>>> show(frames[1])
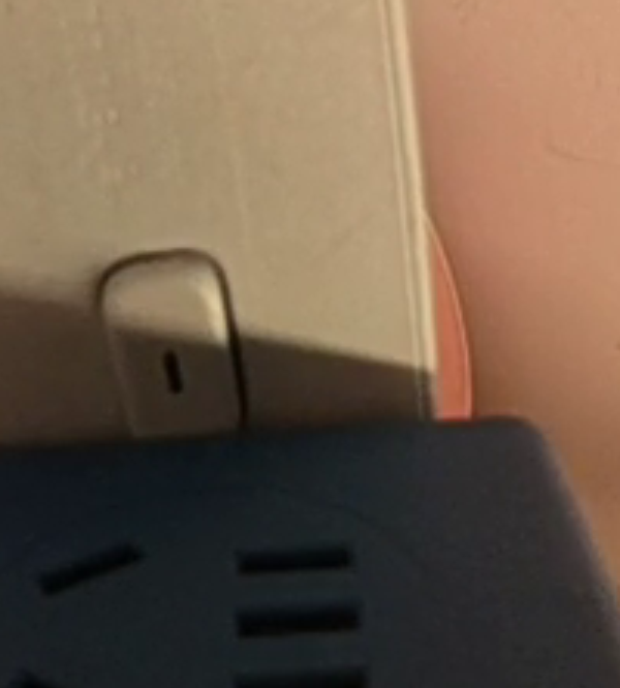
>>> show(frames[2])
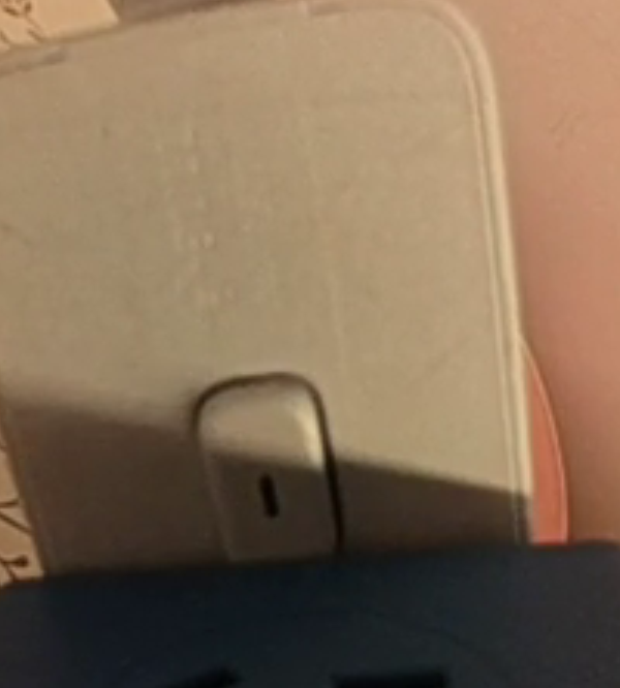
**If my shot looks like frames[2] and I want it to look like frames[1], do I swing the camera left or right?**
right

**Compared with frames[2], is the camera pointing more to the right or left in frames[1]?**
right

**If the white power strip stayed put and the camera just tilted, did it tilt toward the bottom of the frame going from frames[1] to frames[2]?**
no

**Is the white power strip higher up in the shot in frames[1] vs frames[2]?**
yes

